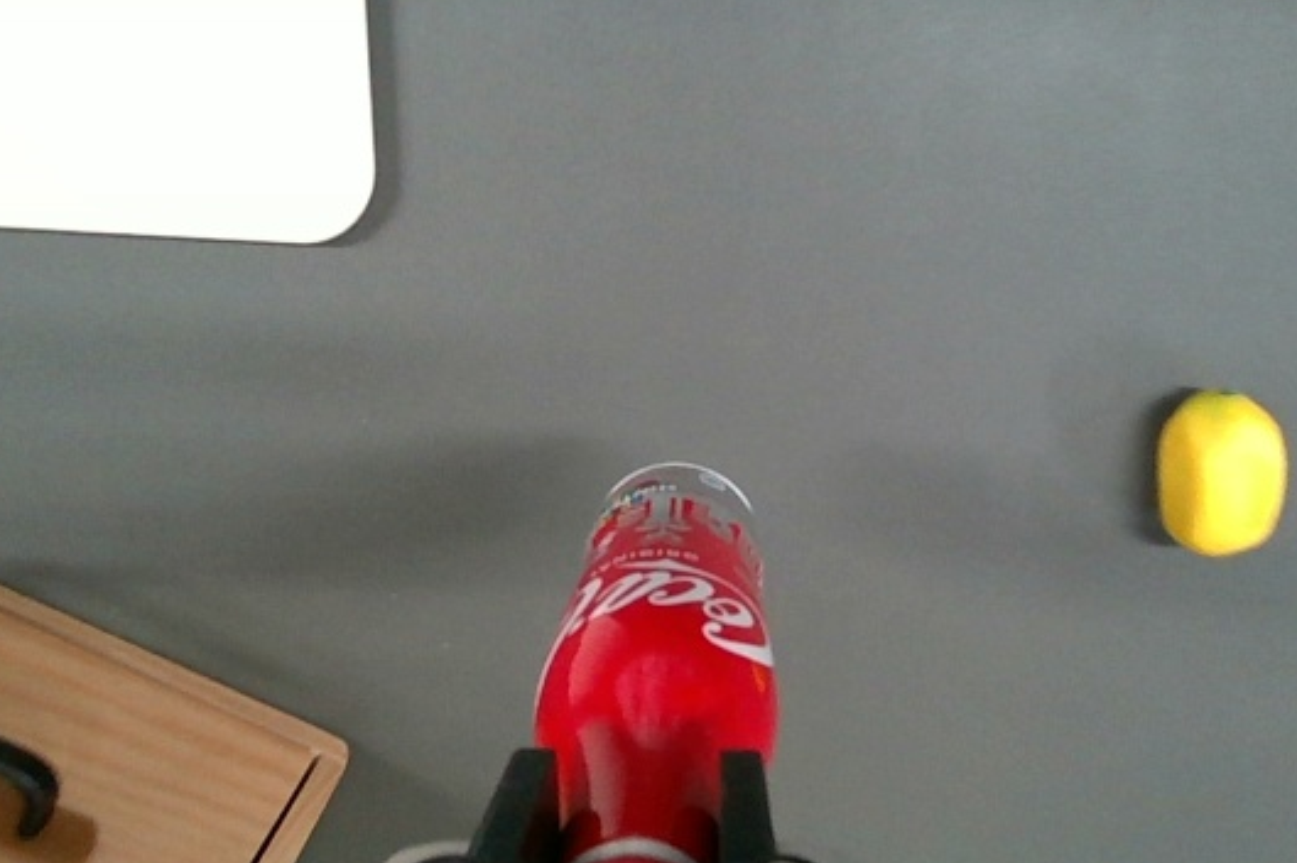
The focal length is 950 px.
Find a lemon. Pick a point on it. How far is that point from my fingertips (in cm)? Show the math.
Where the fingertips would meet: at (624, 803), depth: about 15.5 cm
Lemon: at (1222, 469), depth: about 42.4 cm
Forward = object depth - fingertip depth = 42.4 - 15.5 = 26.9 cm
Right of the fingertips: about 25.3 cm
Down from the fingertips: about -5.8 cm
Distance = sqrt(forward^2 + right^2 + down^2) = sqrt(26.9^2 + 25.3^2 + (-5.8)^2) = 37.4 cm
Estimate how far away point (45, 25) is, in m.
0.389
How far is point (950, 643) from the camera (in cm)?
50.5
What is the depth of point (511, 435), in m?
0.459
